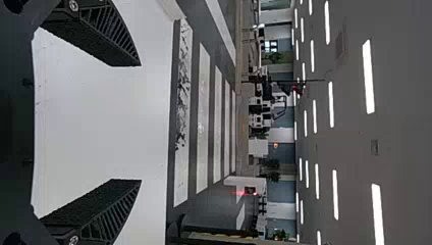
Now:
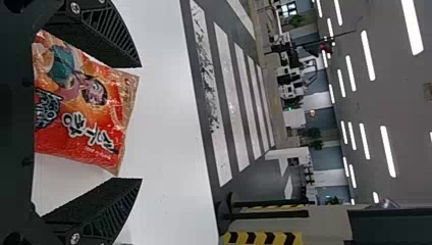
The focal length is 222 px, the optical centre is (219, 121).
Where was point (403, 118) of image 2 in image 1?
[352, 167]
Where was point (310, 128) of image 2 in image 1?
[271, 159]
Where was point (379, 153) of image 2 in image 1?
[328, 195]
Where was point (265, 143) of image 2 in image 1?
[226, 168]
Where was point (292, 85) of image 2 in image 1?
[262, 116]
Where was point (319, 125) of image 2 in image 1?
[279, 157]
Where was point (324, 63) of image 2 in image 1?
[293, 102]
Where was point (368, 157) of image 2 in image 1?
[317, 197]
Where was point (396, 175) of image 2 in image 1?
[339, 217]
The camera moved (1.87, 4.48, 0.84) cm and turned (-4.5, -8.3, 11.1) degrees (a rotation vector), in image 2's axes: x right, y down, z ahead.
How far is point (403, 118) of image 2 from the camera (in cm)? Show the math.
Match in image 1: (352, 167)
Lens distortion: small
With the camera's turn undone = (352, 167) rotated by (4.5, 8.3, -11.1) degrees = (404, 121)
Disparity in y = 121 − 118 = 3 px, too small to triangulate
Depth by eye ≈ 412.9 cm
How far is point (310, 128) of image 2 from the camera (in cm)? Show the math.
Match in image 1: (271, 159)
Lens distortion: small
With the camera's turn undone = (271, 159) rotated by (4.5, 8.3, -11.1) degrees = (311, 128)
Disparity in x = 311 − 310 = 1 px, too small to triangulate
Depth by eye ≈ 1277.1 cm
